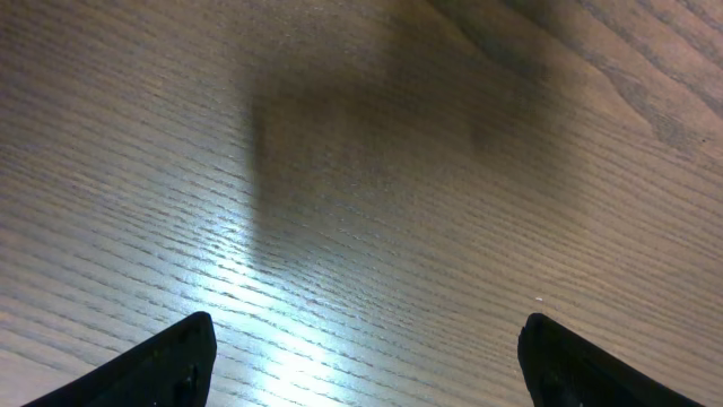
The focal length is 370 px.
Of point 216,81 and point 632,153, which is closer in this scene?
point 216,81

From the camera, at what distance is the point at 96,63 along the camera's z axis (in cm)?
12.9

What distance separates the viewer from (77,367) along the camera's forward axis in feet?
0.488

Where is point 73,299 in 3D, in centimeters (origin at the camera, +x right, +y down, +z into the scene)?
(-11.5, 3.7, 14.4)

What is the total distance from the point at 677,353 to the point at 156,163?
0.825 ft

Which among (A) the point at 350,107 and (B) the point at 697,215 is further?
(B) the point at 697,215

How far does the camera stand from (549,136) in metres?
0.152

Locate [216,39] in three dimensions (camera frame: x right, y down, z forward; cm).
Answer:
(-5.4, -6.0, 13.2)

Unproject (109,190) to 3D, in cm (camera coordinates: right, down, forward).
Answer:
(-9.7, -0.5, 13.8)

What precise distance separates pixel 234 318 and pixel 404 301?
0.072 metres

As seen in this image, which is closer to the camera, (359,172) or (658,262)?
(359,172)

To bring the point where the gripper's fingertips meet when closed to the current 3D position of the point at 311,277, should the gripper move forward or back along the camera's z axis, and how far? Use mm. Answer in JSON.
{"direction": "forward", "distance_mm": 57}

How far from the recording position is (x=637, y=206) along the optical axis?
0.530 feet

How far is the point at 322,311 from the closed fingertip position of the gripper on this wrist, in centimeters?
6.3

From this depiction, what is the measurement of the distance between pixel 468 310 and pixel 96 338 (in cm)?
15.6

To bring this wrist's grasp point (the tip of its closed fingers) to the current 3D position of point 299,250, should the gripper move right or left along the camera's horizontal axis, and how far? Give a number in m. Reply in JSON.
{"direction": "left", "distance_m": 0.025}

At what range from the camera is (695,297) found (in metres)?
0.173

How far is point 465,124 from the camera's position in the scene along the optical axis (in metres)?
0.147

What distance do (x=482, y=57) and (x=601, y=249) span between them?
0.100 meters

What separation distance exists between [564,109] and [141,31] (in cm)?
16.4

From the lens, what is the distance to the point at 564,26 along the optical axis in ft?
0.472

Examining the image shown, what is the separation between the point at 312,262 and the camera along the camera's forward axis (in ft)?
0.495

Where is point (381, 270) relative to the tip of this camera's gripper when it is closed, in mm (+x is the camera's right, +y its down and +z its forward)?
(8, -6, 59)

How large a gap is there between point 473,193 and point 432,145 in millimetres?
27

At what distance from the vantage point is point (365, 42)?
0.451ft
